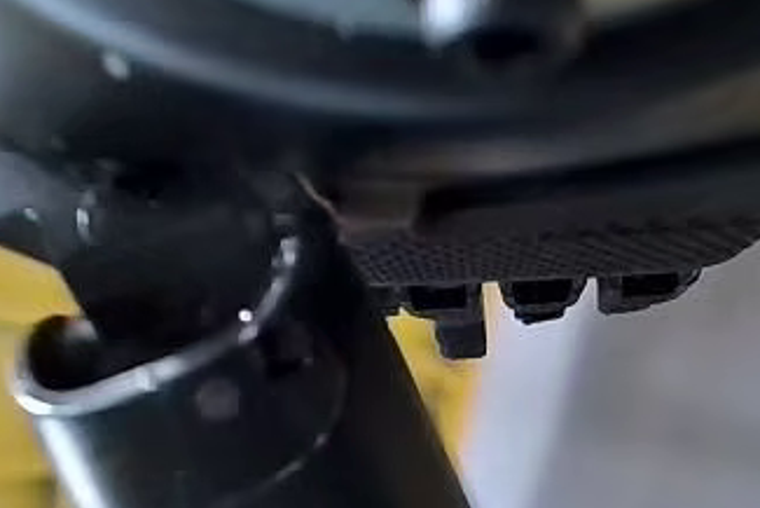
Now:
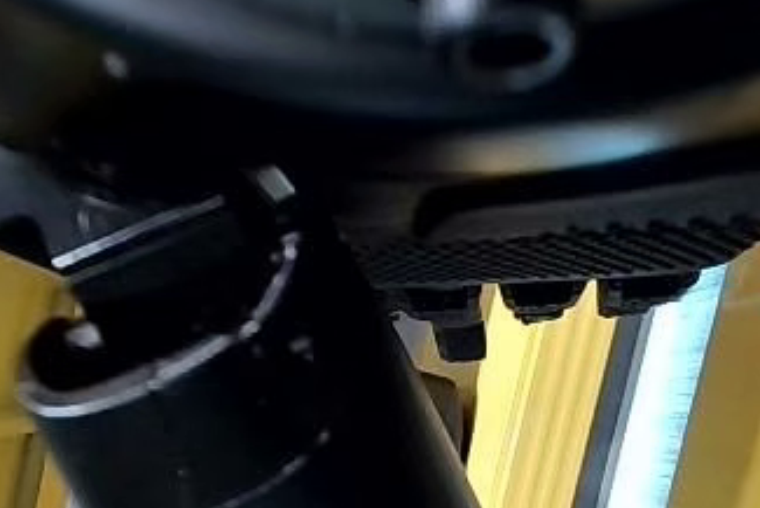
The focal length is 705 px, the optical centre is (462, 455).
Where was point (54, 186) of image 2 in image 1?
on the gripper
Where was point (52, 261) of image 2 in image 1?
on the gripper
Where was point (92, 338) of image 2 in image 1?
on the gripper
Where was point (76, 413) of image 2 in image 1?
on the gripper
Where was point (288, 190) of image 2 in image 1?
on the gripper
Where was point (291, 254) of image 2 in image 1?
on the gripper
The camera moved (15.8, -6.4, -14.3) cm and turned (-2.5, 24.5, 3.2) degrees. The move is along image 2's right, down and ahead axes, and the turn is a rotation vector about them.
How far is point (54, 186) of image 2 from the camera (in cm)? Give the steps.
In image 1: it moves with the camera, so can't triangulate
Estimated depth ~ 5.7 cm
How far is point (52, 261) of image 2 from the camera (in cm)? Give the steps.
In image 1: it moves with the camera, so can't triangulate
Estimated depth ~ 5.8 cm
